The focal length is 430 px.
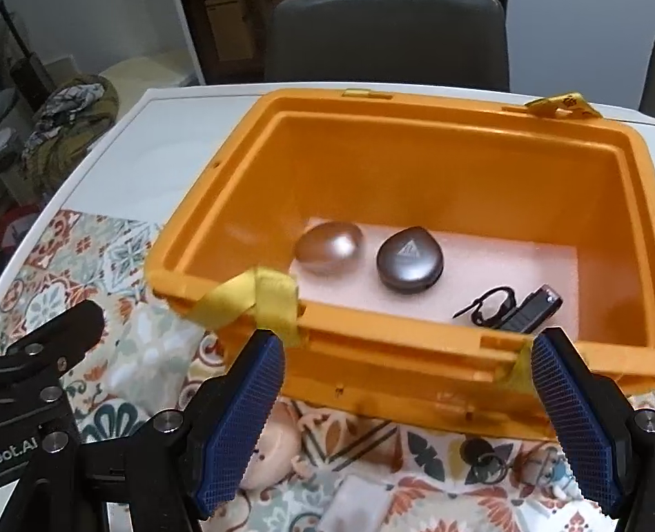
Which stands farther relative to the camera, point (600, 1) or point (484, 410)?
point (600, 1)

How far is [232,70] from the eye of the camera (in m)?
1.186

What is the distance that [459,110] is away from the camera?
27.4 cm

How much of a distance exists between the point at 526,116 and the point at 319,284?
21.8 centimetres

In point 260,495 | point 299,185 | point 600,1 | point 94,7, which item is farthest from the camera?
point 94,7

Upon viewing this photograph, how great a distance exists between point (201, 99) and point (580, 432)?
0.692m

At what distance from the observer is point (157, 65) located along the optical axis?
1383mm

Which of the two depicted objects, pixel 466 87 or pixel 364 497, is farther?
pixel 466 87

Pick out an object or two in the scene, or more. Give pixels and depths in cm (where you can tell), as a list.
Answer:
- keyring (488,462)
- clip (515,307)
- orange box (650,193): 19.9 cm
- white charger (351,514): 24.5 cm
- dark grey case (410,260): 33.5 cm
- silver egg-shaped case (330,246): 35.7 cm

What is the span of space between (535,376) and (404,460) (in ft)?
0.669

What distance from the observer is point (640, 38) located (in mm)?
649

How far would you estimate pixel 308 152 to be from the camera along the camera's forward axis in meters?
0.346

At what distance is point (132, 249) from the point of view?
1.503 feet

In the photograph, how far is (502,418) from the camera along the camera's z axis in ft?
0.873

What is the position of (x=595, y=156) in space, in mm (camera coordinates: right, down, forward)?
(190, -77, 254)

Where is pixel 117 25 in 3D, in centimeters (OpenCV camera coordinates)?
(-92.1, -93.8, 140.5)

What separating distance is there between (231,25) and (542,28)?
854mm

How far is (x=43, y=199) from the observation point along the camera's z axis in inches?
46.21
